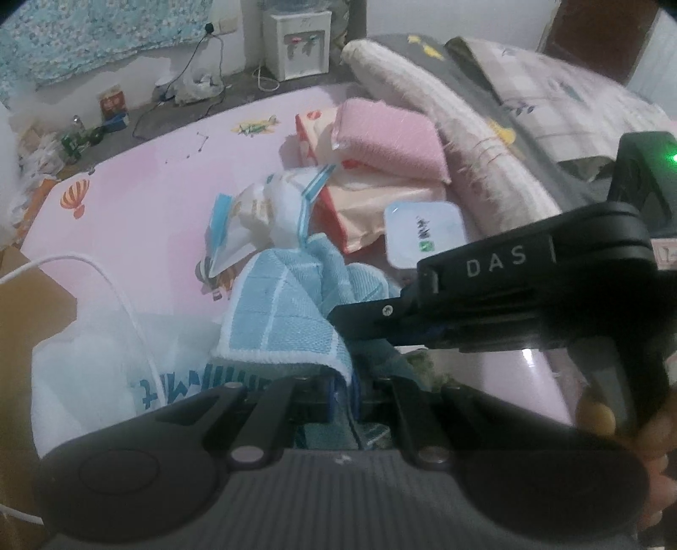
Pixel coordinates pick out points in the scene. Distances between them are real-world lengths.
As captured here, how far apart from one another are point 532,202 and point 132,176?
46.8cm

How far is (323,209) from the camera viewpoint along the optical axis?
0.892 ft

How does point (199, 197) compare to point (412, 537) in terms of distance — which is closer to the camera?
point (412, 537)

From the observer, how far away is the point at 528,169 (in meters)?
0.26

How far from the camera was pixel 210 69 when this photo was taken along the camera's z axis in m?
1.17

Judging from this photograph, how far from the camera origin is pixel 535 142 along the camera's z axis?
11.78 inches

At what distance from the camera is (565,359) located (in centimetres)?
22.5

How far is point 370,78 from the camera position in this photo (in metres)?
0.35

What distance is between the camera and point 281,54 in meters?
1.10

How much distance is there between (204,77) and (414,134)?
4.728 feet

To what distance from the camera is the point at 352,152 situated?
24.0 cm

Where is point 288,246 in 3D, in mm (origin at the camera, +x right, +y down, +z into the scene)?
(-39, -29, 232)

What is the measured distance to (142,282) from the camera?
0.27 meters

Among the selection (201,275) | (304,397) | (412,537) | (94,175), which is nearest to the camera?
(412,537)

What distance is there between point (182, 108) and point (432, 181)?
1.37 metres

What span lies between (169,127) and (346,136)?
123.3 cm

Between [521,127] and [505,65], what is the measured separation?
0.485ft

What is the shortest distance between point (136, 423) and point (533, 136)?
1.448 feet

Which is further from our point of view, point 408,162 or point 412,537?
point 408,162

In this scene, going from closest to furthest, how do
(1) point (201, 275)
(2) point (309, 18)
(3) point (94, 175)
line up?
(1) point (201, 275), (3) point (94, 175), (2) point (309, 18)

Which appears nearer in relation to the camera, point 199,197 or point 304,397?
point 304,397

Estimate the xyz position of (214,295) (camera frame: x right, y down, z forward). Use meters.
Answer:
(-0.112, 0.009, 0.264)

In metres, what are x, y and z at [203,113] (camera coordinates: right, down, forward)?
(-0.580, -0.733, 1.103)
